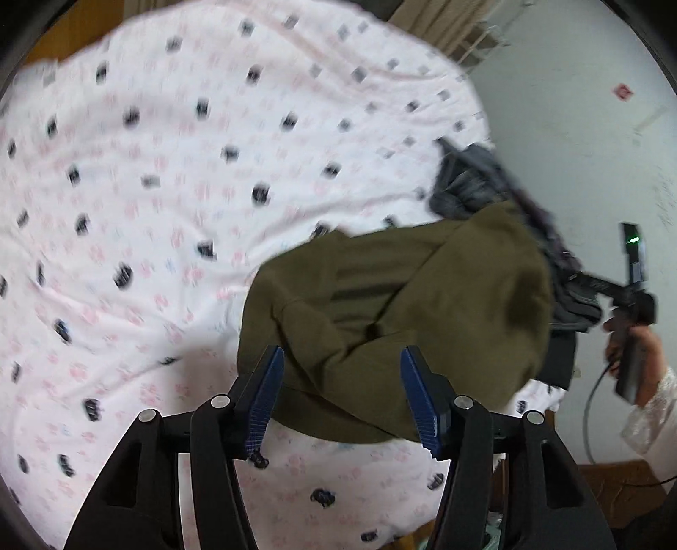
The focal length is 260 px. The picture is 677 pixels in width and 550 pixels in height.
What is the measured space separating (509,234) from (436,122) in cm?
43.3

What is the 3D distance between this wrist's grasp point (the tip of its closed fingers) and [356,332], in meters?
0.203

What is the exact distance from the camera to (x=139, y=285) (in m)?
0.256

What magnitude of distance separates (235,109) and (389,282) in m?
0.402

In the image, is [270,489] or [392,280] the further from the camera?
[392,280]

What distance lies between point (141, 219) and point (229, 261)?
0.153 m

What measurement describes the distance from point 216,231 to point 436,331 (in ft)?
1.048

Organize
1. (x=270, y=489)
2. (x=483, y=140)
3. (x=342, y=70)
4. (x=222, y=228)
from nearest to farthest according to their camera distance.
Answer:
1. (x=270, y=489)
2. (x=222, y=228)
3. (x=342, y=70)
4. (x=483, y=140)

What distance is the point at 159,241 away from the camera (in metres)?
0.281

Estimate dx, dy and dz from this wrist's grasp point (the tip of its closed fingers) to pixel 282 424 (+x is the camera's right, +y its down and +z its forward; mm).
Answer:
(-63, 123, 127)

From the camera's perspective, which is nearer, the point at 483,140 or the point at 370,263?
the point at 370,263

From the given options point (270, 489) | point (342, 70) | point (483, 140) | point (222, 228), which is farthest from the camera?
point (483, 140)

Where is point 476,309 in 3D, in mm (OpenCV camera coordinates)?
(199, 36, 343)

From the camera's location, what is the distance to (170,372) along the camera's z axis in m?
0.241

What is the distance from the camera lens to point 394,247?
363 mm

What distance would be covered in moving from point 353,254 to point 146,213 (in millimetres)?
303

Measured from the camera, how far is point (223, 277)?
0.301 m

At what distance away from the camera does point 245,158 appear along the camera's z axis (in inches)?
14.35

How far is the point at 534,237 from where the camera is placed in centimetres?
39.9

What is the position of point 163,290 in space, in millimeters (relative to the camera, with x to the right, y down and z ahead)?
(-217, 8, 267)

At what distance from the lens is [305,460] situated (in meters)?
0.256

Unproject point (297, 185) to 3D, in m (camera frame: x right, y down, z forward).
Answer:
(-0.066, -0.155, 0.383)

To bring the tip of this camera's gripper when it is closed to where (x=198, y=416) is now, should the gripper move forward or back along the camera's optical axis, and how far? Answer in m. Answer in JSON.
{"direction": "back", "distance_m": 0.064}

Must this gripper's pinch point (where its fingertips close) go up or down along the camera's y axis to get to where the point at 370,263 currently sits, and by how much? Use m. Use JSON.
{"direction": "up", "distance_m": 0.062}

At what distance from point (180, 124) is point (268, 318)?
0.363 meters

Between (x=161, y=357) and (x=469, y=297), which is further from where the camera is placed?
(x=469, y=297)

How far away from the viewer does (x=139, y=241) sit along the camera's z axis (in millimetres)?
270
